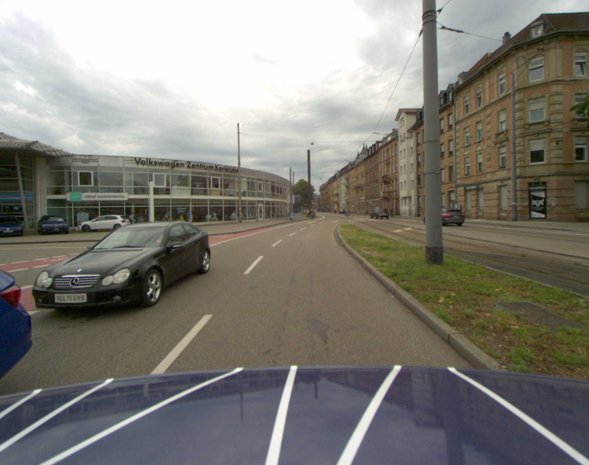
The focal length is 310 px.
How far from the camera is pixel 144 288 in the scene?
5.00 meters

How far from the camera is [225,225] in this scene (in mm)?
34423

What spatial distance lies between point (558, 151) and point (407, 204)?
1130 inches

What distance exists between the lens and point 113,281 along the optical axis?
4.77m

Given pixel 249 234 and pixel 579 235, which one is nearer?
pixel 579 235

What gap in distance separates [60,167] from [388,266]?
113 ft

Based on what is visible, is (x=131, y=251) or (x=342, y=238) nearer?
(x=131, y=251)

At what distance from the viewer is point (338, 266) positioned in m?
8.96

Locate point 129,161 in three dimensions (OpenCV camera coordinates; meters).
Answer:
(-16.53, -7.08, 30.29)

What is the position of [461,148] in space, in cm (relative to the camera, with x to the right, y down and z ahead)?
(1978, -994, 3571)

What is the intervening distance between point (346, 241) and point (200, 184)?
84.7ft

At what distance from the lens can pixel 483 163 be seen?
108 ft

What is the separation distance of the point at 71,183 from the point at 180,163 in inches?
394

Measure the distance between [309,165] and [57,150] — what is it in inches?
1539

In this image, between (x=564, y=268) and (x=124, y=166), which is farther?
(x=124, y=166)

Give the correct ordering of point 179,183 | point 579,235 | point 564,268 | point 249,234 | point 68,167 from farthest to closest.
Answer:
point 179,183 → point 68,167 → point 249,234 → point 579,235 → point 564,268

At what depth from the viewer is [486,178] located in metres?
31.4

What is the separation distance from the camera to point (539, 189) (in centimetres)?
2579

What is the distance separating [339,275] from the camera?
780 cm

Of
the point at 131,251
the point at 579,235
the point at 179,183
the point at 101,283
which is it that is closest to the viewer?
the point at 101,283

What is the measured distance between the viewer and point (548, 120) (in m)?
24.9

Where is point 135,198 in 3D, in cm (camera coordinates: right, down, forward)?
(-1610, -345, 3082)

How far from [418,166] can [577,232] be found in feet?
97.1
